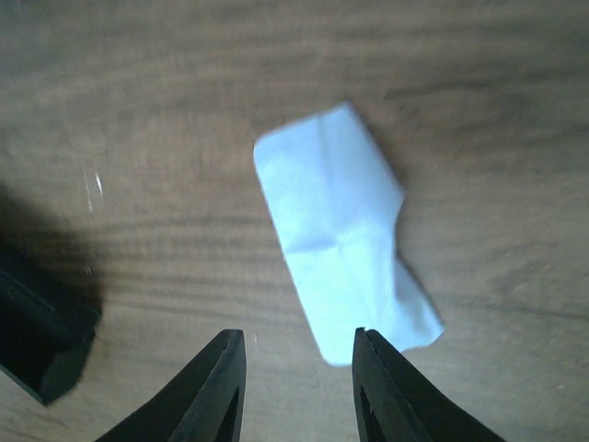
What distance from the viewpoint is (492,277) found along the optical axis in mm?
169

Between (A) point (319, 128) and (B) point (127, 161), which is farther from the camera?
(B) point (127, 161)

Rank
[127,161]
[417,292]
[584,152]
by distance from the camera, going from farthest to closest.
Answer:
[127,161], [417,292], [584,152]

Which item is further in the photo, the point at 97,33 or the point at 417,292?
the point at 97,33

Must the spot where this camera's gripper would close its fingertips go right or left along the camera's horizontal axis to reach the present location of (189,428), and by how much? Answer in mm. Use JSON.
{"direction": "left", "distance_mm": 18}

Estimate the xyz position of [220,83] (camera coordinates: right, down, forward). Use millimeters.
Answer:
(-40, -76, 197)

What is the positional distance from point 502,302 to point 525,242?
0.100 feet

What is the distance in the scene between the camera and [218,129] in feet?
0.664

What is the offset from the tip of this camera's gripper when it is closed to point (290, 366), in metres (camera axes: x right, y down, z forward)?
(-0.003, 0.052, 0.119)

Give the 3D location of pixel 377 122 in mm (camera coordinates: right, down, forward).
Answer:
(41, -48, 174)

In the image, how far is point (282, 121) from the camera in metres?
0.189

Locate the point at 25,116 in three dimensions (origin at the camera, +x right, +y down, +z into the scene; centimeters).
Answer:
(-18.7, -7.3, 24.9)

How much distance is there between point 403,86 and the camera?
0.549 feet

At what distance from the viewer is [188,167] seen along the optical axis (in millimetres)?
213

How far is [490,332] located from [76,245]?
10.46 inches

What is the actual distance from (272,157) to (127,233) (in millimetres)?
116

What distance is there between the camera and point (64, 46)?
0.227m

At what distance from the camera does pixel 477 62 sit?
0.156 metres

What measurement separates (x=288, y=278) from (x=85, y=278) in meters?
0.157

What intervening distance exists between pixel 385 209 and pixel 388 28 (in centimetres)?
8.4

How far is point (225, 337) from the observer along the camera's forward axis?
0.284 feet

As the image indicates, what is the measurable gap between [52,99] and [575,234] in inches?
12.14

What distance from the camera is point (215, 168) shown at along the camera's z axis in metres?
0.207

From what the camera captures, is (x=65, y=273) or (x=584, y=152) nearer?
(x=584, y=152)

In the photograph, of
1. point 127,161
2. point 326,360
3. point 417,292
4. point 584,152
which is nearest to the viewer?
point 584,152

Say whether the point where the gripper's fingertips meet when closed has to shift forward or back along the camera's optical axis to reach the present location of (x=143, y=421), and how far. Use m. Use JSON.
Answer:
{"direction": "back", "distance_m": 0.041}

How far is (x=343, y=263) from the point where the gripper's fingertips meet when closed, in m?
0.097
